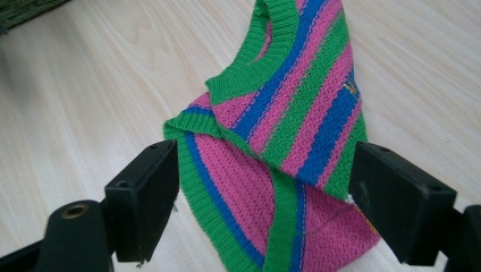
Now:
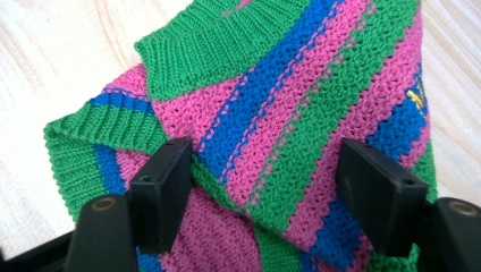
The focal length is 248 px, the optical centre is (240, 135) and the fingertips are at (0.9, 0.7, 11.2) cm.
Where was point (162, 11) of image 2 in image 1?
[217, 66]
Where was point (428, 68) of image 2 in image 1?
[357, 68]
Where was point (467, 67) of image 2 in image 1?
[385, 64]
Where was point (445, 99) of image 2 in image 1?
[369, 84]
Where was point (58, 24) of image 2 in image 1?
[166, 76]
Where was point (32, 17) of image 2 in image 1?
[154, 74]
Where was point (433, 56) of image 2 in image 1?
[362, 59]
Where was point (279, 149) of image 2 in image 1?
[277, 126]
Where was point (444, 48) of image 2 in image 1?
[369, 54]
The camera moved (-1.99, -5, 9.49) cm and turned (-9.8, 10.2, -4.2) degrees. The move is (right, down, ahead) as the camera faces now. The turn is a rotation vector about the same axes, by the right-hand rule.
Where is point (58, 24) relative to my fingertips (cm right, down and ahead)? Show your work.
In image 1: (166, 76)
Lens distortion: small
Corrected for the turn = (166, 76) rotated by (9.8, -10.2, 4.2) degrees = (115, 14)
Disparity in x = 115 − 58 = 57 px
Pixels from centre = 115 − 240 = -125 px
Depth = (focal length × move right − pixels from centre × move ahead) / disparity = (248 × (-1.99) − (-125) × 9.49) / 57 = (-493.52 − (-1186.25)) / 57 = 692.73 / 57 = 12.2 cm
Right of the camera ≈ -9.1 cm
Down from the camera ≈ -5.6 cm
Offset = (right, down, depth) − fingertips = (-9.1, -5.6, 12.2) − (0.9, 0.7, 11.2) = (-10.0, -6.3, 1.0) cm
Is that point where the fingertips would close? no
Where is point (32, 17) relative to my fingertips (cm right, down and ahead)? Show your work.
In image 1: (154, 74)
Lens distortion: small
Corrected for the turn = (154, 74) rotated by (9.8, -10.2, 4.2) degrees = (100, 10)
Disparity in x = 100 − 32 = 68 px
Pixels from centre = 100 − 240 = -140 px
Depth = (focal length × move right − pixels from centre × move ahead) / disparity = (248 × (-1.99) − (-140) × 9.49) / 68 = (-493.52 − (-1328.6)) / 68 = 835.08 / 68 = 12.3 cm
Right of the camera = (x − centre x) × depth / focal length = (32 − 240) × 12.3 / 248 = -10.3 cm
Down from the camera = (y − centre y) × depth / focal length = (17 − 135) × 12.3 / 248 = -5.9 cm
Offset = (right, down, depth) − fingertips = (-10.3, -5.9, 12.3) − (0.9, 0.7, 11.2) = (-11.2, -6.6, 1.1) cm
Is that point where the fingertips would close? no
